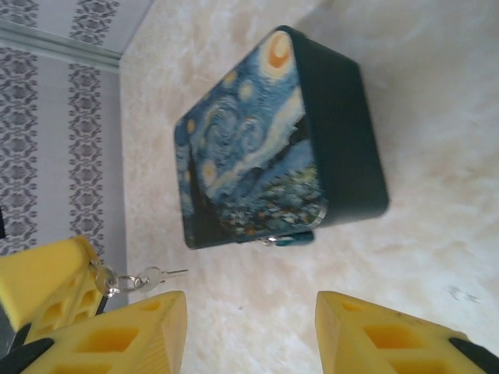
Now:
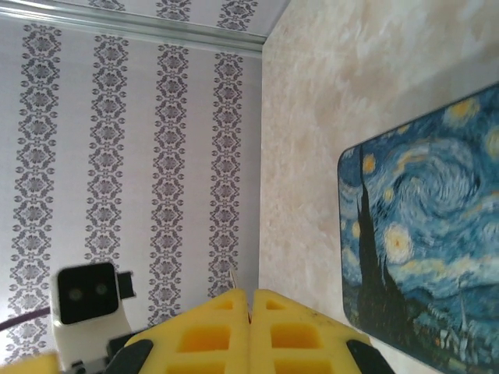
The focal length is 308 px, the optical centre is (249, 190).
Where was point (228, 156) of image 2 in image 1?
[89, 164]
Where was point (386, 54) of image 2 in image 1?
[210, 63]
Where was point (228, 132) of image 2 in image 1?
[87, 141]
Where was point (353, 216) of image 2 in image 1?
[185, 167]
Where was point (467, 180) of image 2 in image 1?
[234, 117]
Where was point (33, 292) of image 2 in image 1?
out of view
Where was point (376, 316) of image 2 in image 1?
[202, 231]
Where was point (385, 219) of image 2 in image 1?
[202, 159]
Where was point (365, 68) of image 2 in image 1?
[198, 74]
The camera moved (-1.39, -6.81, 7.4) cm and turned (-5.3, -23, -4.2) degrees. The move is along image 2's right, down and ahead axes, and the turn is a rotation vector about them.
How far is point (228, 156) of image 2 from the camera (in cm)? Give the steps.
Same point in image 1: (89, 164)
Lens distortion: small
Without the rotation = (89, 164) rotated by (5.3, 23, 4.2) degrees = (227, 133)
Disparity in y = 133 - 156 = -23 px
Pixels from centre = 133 - 190 = -57 px
Depth = (focal length * move down - pixels from centre * move ahead) / disparity = (308 * (-6.81) - (-57) * 7.4) / (-23) = (-2097.48 - (-421.8)) / (-23) = -1675.68 / (-23) = 72.9 cm
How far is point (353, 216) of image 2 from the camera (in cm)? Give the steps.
Same point in image 1: (185, 167)
Lens distortion: small
Without the rotation = (185, 167) rotated by (5.3, 23, 4.2) degrees = (313, 138)
Disparity in y = 138 - 216 = -78 px
Pixels from centre = 138 - 190 = -52 px
Depth = (focal length * move down - pixels from centre * move ahead) / disparity = (308 * (-6.81) - (-52) * 7.4) / (-78) = (-2097.48 - (-384.8)) / (-78) = -1712.68 / (-78) = 22.0 cm
